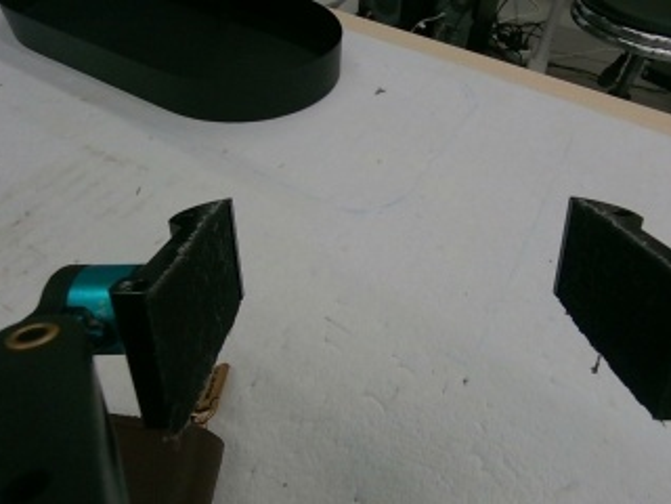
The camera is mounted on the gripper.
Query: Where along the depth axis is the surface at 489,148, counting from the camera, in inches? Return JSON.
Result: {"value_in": 11.6}
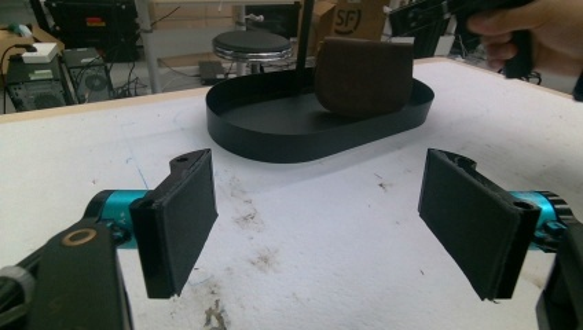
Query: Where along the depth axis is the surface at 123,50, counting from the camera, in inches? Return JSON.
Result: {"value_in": 90.3}
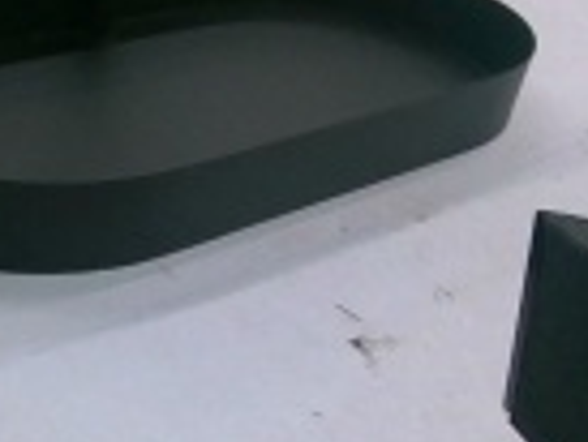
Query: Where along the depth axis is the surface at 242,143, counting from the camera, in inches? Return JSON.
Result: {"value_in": 13.6}
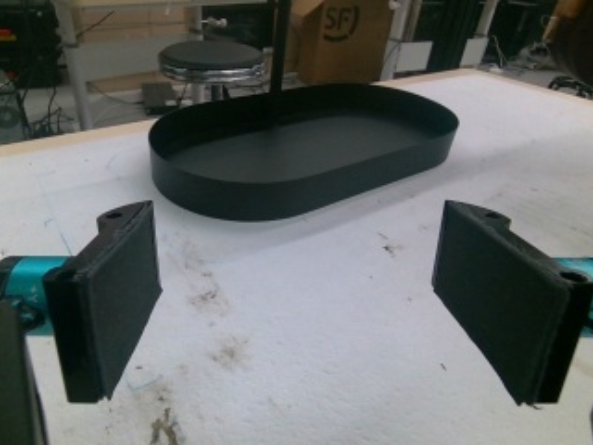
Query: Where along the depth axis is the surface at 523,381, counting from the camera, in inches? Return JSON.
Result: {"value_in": 3.2}
